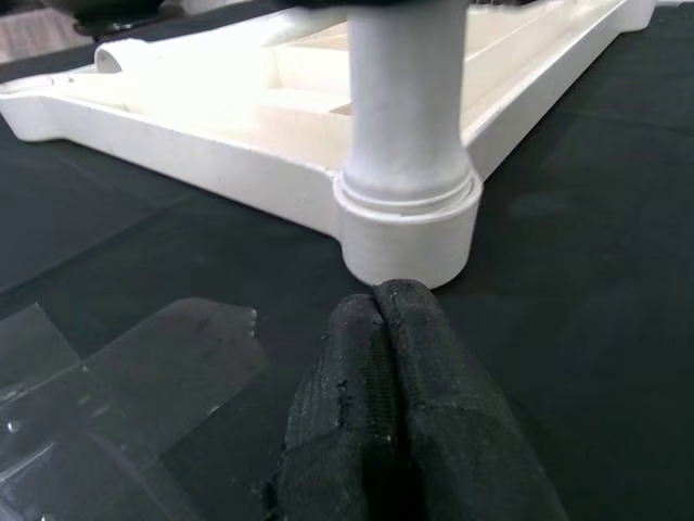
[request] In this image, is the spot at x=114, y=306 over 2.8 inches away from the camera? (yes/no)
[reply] Yes.
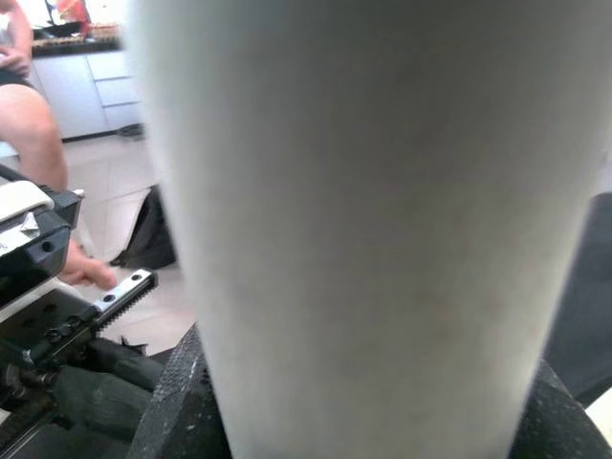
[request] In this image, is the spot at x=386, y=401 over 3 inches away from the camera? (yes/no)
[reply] No.
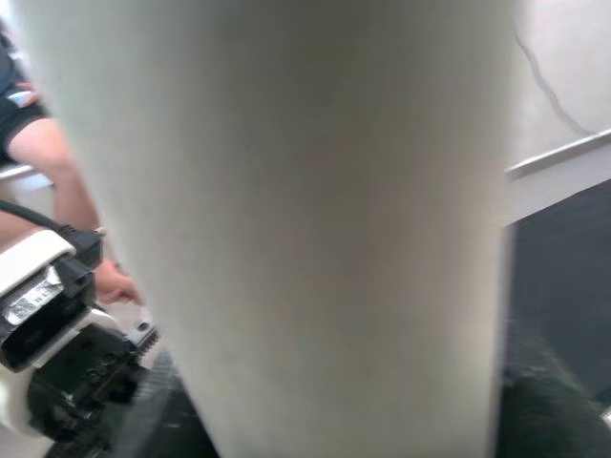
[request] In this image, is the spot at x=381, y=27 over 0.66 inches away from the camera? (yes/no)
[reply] Yes.
